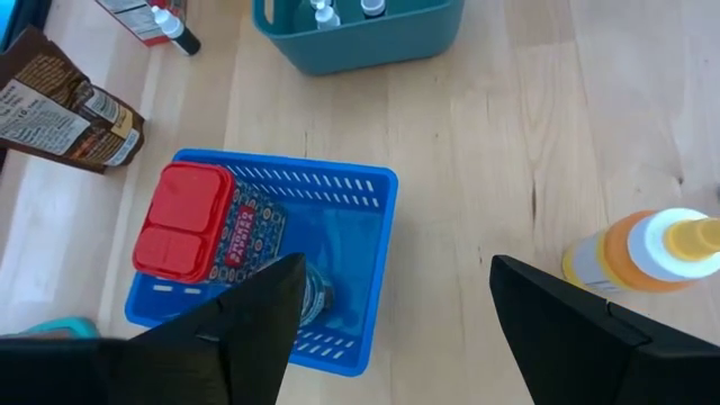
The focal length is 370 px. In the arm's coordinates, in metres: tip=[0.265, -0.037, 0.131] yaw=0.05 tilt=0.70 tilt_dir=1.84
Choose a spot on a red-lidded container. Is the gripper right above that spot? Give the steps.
Red-lidded container: at (183, 221)
Spot straight below the gripper: (419, 303)
Gap right in the picture ~ -0.119 m
Gap up in the picture ~ 0.039 m
Picture right, in the arm's axes = (cos(yaw), sin(yaw)) = (cos(0.05), sin(0.05)) = (0.999, 0.050)
Picture up, in the arm's axes = (-sin(yaw), cos(yaw)) = (-0.050, 0.999)
Move = gap right * picture right + gap up * picture up = -0.119 * (0.999, 0.050) + 0.039 * (-0.050, 0.999) = (-0.121, 0.033) m
Goal = tip + move = (0.265, -0.037) + (-0.121, 0.033) = (0.144, -0.004) m
Length of the move = sqrt((-0.121)**2 + 0.033**2) = 0.125 m
Lined up (within 0.02 m)? 0.125 >= 0.02, so no
